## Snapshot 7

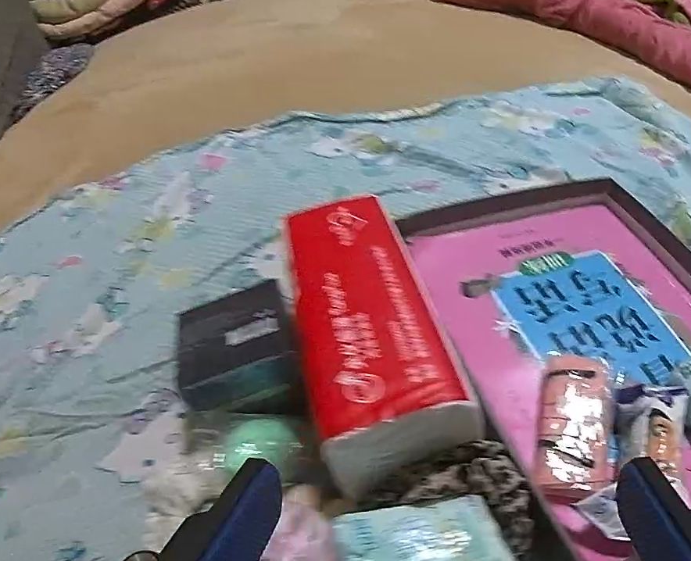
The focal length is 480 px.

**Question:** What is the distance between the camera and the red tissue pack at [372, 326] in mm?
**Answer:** 240

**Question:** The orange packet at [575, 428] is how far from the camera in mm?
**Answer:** 240

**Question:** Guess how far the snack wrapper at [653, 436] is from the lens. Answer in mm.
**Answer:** 211

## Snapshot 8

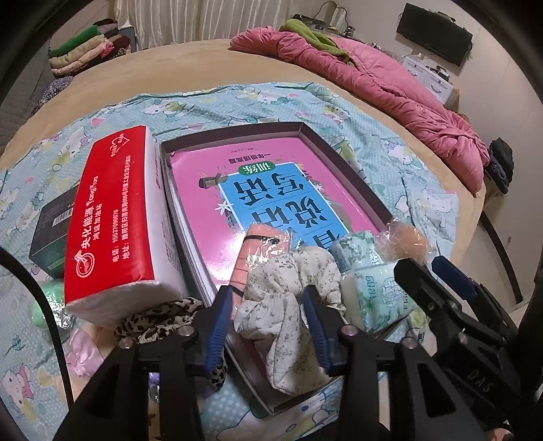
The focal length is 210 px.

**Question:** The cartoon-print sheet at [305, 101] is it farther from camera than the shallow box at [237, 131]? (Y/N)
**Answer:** Y

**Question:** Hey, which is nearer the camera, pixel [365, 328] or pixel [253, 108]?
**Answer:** pixel [365, 328]

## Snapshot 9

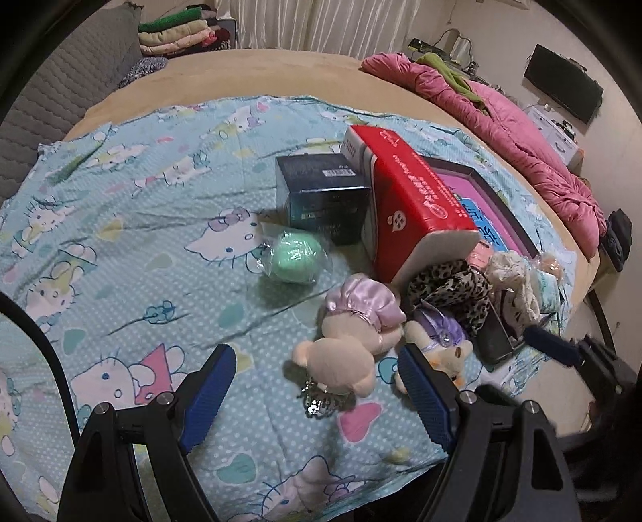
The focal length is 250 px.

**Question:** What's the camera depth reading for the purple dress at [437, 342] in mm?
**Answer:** 183

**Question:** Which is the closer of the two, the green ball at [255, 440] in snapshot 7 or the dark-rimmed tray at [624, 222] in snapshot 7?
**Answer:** green ball

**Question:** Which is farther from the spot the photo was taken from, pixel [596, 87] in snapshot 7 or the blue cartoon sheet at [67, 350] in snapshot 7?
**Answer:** pixel [596, 87] in snapshot 7

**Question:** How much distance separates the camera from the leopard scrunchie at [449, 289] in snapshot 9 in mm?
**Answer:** 182

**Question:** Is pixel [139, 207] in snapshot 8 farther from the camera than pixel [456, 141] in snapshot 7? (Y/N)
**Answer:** N

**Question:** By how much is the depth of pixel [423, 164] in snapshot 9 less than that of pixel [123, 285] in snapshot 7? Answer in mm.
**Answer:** 222

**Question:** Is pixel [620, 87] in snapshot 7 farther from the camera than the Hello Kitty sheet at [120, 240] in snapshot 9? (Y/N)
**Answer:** Y

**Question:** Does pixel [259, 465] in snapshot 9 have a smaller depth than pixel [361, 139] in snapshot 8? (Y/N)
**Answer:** Y

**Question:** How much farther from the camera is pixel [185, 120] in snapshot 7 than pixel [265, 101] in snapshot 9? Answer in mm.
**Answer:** 262

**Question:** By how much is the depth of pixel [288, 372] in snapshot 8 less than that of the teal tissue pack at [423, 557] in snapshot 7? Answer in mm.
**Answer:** 87

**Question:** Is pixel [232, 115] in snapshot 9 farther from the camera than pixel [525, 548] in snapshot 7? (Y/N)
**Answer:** Y

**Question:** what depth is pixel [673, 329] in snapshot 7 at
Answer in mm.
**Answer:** 301

